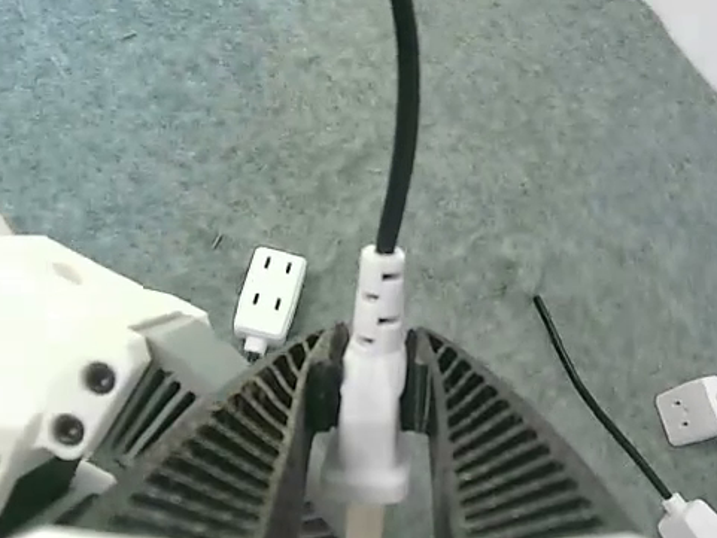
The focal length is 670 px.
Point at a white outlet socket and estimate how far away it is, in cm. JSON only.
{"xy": [270, 288], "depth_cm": 36.5}
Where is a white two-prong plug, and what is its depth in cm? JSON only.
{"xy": [371, 386], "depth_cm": 11.7}
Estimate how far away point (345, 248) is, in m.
0.41
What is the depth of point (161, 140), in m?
0.41
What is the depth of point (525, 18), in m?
0.53
